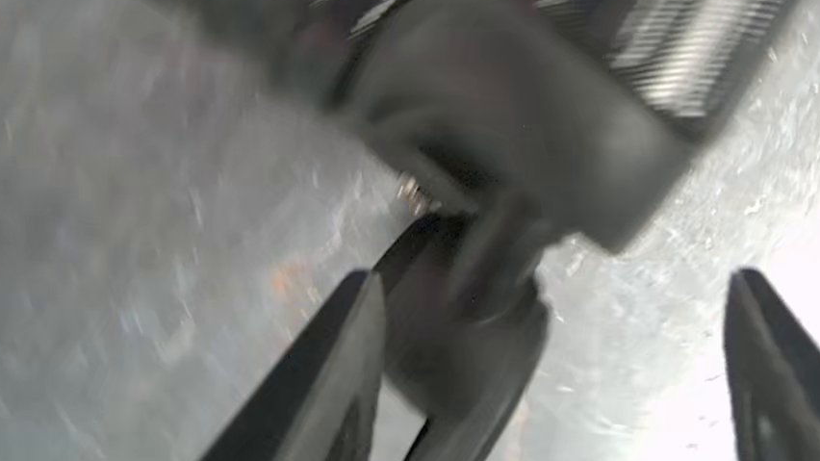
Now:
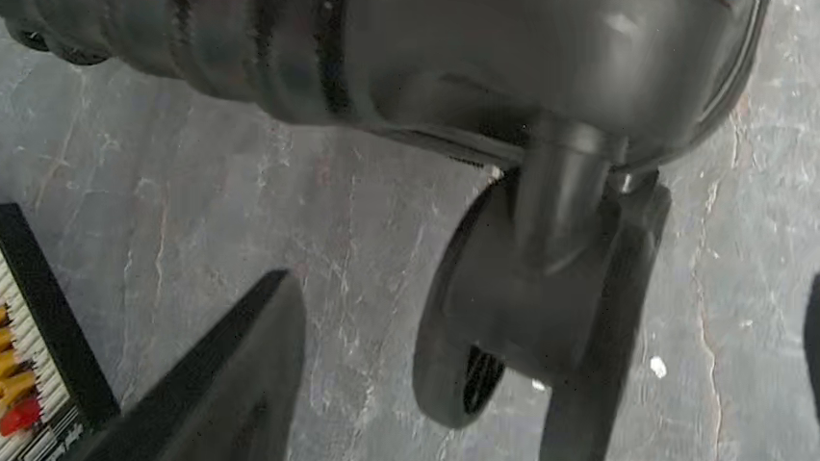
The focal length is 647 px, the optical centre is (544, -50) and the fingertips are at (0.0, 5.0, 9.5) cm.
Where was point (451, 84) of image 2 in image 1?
[442, 122]
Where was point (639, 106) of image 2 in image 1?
[602, 217]
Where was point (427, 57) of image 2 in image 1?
[437, 99]
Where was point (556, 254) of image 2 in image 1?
[486, 312]
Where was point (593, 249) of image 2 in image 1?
[512, 316]
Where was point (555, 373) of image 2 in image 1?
[442, 413]
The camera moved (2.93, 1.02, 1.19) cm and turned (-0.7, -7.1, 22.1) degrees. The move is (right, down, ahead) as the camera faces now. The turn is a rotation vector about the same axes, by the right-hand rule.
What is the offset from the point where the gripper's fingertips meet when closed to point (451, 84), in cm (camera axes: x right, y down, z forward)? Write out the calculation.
In image 1: (442, 122)
Lens distortion: small
Without the rotation = (442, 122) rotated by (0.7, 7.1, -22.1) degrees = (591, 123)
Shift in x = 591 − 451 = 140 px
Pixels from centre = 591 − 544 = 47 px
Depth = (focal length × move right − pixels from centre × move ahead) / shift = (647 × 2.93 − 47 × 1.19) / 140 = (1895.71 − 55.93) / 140 = 1839.78 / 140 = 13.1 cm
Right of the camera ≈ -1.9 cm
Down from the camera ≈ 2.5 cm
Offset = (right, down, depth) − fingertips = (-1.9, 2.5, 13.1) − (0.0, 5.0, 9.5) = (-1.9, -2.5, 3.6) cm
If I closed now, would that point be between the fingertips? no
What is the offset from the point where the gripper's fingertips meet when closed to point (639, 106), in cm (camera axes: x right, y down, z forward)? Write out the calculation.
In image 1: (602, 217)
Lens distortion: small
Without the rotation = (602, 217) rotated by (0.7, 7.1, -22.1) degrees = (780, 158)
Shift in x = 780 − 639 = 141 px
Pixels from centre = 780 − 544 = 236 px
Depth = (focal length × move right − pixels from centre × move ahead) / shift = (647 × 2.93 − 236 × 1.19) / 141 = (1895.71 − 280.84) / 141 = 1614.87 / 141 = 11.5 cm
Right of the camera ≈ 1.7 cm
Down from the camera ≈ 2.6 cm
Offset = (right, down, depth) − fingertips = (1.7, 2.6, 11.5) − (0.0, 5.0, 9.5) = (1.7, -2.4, 2.0) cm
If I closed now, would that point be between the fingertips? no
